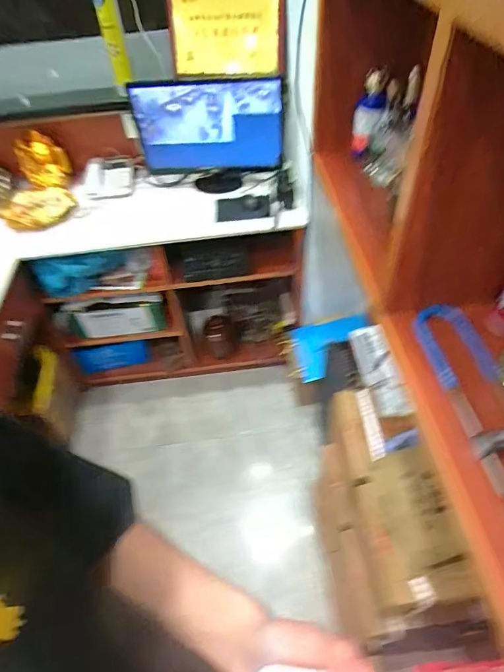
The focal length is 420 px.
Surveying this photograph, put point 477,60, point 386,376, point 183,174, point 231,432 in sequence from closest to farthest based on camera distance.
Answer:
point 477,60
point 386,376
point 183,174
point 231,432

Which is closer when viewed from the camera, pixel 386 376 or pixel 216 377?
pixel 386 376

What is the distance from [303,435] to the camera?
176.9 cm

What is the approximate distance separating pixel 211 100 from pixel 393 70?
2.110 feet

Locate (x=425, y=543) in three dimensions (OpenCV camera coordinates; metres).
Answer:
(0.308, 0.369, 0.747)

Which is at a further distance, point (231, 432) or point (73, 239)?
point (231, 432)

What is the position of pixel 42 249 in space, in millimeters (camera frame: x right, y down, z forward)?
(-692, -287, 1388)

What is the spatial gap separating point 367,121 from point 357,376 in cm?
72.0

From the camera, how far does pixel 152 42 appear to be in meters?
1.481

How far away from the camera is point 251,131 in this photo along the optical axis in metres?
1.428

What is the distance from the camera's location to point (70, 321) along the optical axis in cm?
169.5

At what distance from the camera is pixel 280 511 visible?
1585 millimetres

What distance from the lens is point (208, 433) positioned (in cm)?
186.3

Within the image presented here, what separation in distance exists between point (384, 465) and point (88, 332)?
1.332m

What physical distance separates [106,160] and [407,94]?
117.0cm

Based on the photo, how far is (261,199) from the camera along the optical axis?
5.066 ft

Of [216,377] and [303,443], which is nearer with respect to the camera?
[303,443]

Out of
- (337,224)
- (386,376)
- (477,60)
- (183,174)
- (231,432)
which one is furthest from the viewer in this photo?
(231,432)

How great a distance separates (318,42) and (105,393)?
1619mm

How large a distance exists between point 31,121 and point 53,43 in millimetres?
270

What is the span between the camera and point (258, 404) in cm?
189.0

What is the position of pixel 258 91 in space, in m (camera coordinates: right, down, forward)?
(0.021, -0.758, 1.303)

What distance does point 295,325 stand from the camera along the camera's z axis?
1919 mm
